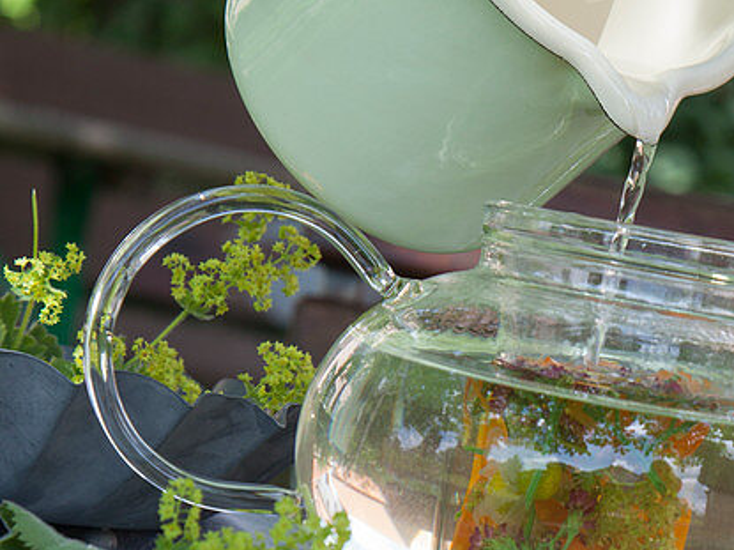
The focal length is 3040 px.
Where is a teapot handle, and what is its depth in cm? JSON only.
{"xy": [140, 257], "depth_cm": 76.5}
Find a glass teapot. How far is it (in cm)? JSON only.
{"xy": [607, 458], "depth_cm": 74.0}
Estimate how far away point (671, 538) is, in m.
0.746
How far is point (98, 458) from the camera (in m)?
0.777
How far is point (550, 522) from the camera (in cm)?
74.0
